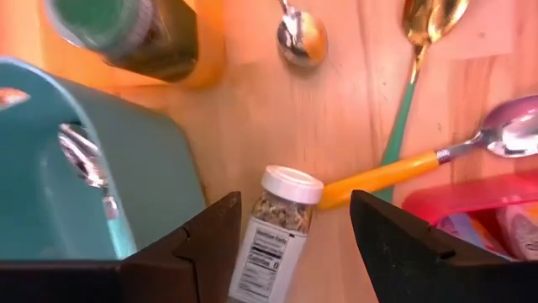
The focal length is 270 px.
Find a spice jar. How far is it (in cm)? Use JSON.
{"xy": [281, 215], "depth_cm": 18.4}
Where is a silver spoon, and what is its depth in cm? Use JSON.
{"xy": [301, 33], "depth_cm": 18.6}
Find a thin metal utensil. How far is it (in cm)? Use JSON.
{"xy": [507, 135], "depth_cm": 18.6}
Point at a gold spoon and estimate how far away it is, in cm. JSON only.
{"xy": [432, 16], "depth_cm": 18.3}
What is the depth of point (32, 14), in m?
0.23
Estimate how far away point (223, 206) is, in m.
0.09
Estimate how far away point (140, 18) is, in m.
0.12
